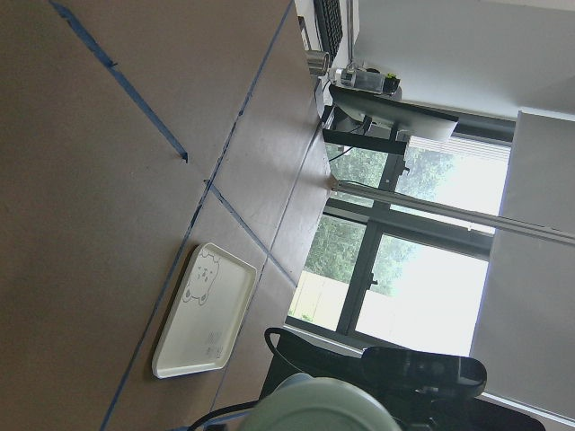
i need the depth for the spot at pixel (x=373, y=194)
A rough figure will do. 144 cm
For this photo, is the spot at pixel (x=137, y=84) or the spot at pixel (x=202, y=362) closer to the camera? The spot at pixel (x=137, y=84)
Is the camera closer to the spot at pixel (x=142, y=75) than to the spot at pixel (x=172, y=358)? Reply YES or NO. YES
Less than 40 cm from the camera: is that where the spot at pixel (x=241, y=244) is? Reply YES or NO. NO
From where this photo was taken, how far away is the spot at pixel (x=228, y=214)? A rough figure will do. 75 cm
